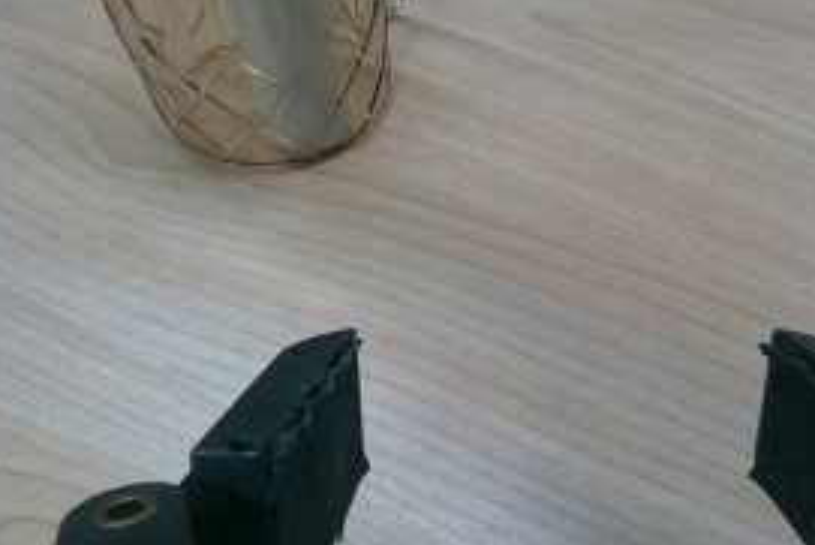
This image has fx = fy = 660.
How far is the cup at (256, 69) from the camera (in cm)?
17.7
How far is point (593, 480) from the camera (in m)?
0.144
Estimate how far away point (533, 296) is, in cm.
17.0
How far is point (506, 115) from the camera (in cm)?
20.9
